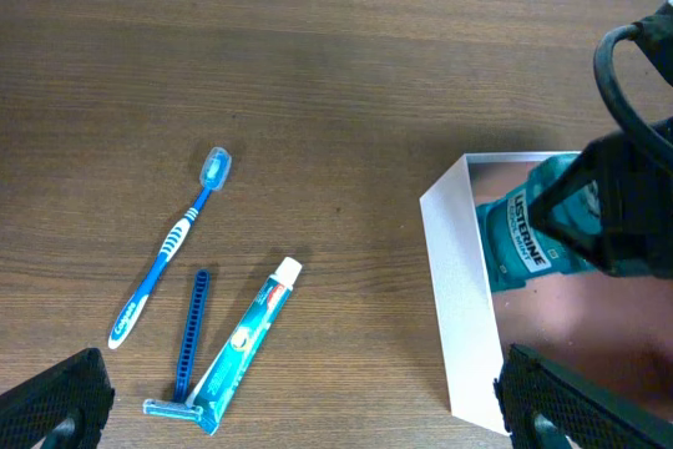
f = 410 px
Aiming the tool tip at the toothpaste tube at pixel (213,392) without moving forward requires seven centimetres to the left and eighteen centimetres down.
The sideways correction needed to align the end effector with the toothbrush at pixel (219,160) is eight centimetres to the left.
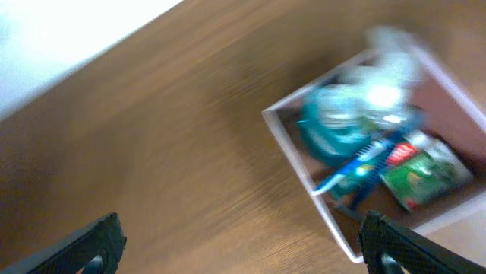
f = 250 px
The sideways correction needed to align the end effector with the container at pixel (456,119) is twenty-five centimetres to the right.
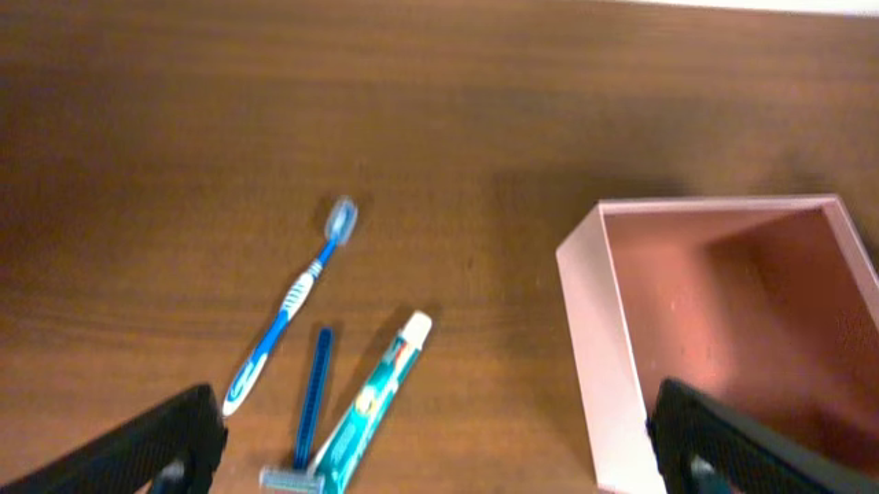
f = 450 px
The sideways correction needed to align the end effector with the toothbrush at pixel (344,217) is eight centimetres to the left.
